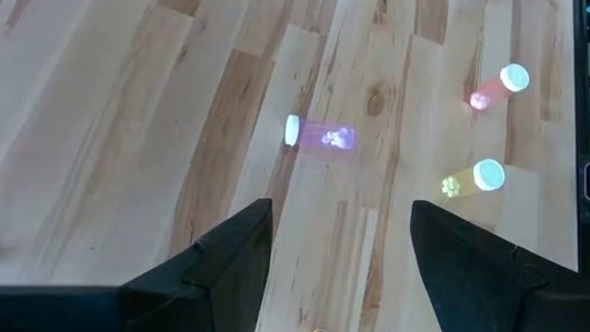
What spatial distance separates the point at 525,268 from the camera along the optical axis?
0.209ft

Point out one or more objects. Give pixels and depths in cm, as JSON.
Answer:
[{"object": "upright pink bottle", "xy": [497, 86], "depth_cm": 34.5}, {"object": "yellow bottle", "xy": [471, 179], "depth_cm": 30.7}]

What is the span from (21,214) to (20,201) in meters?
0.011

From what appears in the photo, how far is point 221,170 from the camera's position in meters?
0.322

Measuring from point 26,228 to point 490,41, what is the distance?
1.649ft

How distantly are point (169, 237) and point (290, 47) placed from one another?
21.5cm

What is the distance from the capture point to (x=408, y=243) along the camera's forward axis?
0.336 m

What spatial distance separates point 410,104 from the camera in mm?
374

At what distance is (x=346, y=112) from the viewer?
0.358 metres

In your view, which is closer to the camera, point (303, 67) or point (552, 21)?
point (303, 67)

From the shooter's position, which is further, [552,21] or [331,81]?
[552,21]

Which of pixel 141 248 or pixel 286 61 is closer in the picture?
pixel 141 248

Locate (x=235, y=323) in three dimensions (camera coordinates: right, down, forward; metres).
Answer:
(-0.012, 0.031, 0.072)

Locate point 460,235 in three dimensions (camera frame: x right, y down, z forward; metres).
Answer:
(0.037, 0.016, 0.078)

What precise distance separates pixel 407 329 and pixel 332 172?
15.4cm

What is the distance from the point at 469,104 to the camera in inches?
15.28

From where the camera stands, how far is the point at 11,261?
0.278m

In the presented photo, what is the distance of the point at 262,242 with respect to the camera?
0.089 m
